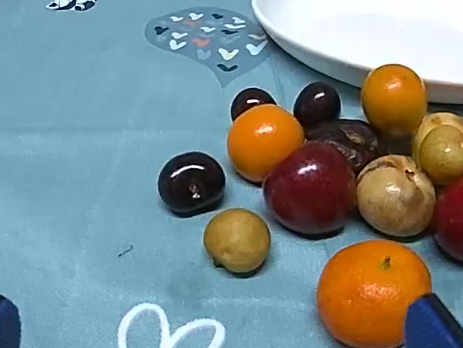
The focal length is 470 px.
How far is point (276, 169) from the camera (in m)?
0.205
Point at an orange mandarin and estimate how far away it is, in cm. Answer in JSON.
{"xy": [373, 294], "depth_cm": 15.3}
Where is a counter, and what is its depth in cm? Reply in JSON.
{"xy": [26, 151], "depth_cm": 27.3}
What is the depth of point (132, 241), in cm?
21.7
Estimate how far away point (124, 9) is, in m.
0.438
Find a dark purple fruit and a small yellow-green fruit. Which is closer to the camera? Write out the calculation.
Dark purple fruit: pixel (192, 184), depth ≈ 22.1 cm
Small yellow-green fruit: pixel (238, 241), depth ≈ 19.1 cm
Depths: 19.1 < 22.1
Closer to the camera: small yellow-green fruit
